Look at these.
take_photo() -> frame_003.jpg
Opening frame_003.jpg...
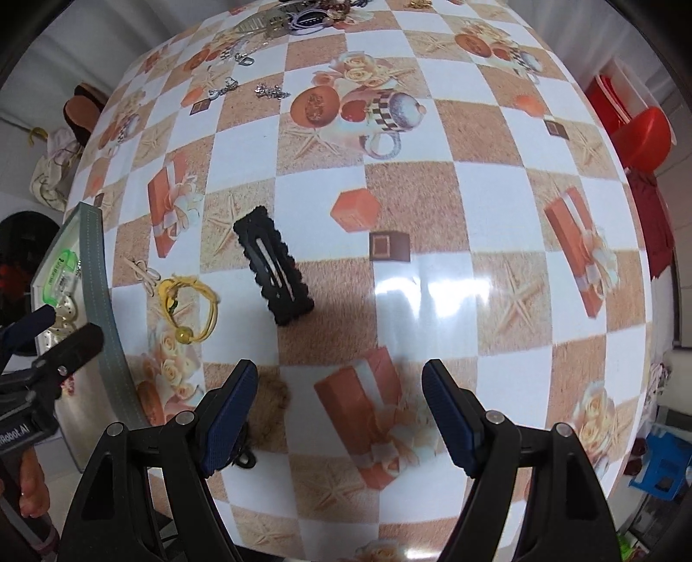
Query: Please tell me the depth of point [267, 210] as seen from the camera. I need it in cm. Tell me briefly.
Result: 17.5 cm from the camera.
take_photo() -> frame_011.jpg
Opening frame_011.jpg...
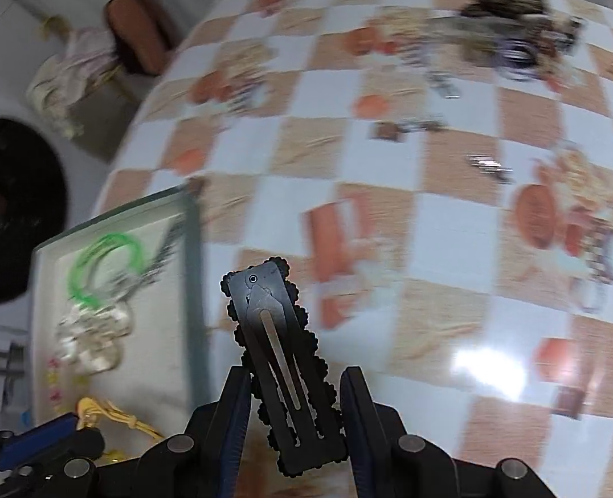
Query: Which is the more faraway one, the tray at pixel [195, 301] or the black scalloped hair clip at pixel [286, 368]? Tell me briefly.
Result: The tray, I'd say.
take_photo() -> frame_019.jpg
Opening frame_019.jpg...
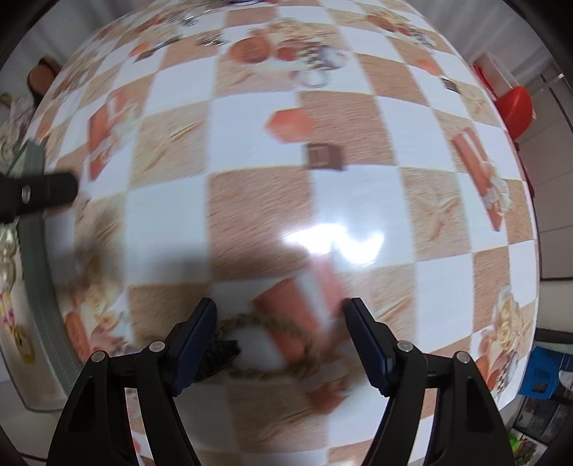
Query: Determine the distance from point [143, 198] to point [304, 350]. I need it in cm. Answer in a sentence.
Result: I get 14.1 cm.
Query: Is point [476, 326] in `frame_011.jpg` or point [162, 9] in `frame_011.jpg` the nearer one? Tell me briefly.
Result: Closer: point [476, 326] in `frame_011.jpg`
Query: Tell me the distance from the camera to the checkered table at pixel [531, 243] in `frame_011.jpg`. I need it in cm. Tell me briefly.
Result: 21.3 cm or so.
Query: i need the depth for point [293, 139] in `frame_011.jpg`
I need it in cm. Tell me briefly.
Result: Depth: 29.7 cm.
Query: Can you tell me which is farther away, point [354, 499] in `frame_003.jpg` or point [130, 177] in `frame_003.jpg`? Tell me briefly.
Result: Point [130, 177] in `frame_003.jpg`, by depth.
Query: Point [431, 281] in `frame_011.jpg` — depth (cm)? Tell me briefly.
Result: Estimated at 22.5 cm.
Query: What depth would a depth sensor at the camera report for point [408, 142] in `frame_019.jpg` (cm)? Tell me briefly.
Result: About 13.9 cm.
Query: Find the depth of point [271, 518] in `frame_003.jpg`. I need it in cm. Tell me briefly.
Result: Somewhere near 15.7 cm.
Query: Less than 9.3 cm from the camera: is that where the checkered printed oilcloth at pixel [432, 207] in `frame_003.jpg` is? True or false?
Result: False.
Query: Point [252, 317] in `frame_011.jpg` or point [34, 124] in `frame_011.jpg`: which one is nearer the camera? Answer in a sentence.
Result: Pretty sure it's point [252, 317] in `frame_011.jpg`.
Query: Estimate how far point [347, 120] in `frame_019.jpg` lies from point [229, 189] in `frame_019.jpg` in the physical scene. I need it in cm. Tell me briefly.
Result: Around 9.5 cm.
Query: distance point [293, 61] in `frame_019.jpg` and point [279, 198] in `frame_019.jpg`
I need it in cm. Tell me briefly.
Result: Around 12.9 cm.
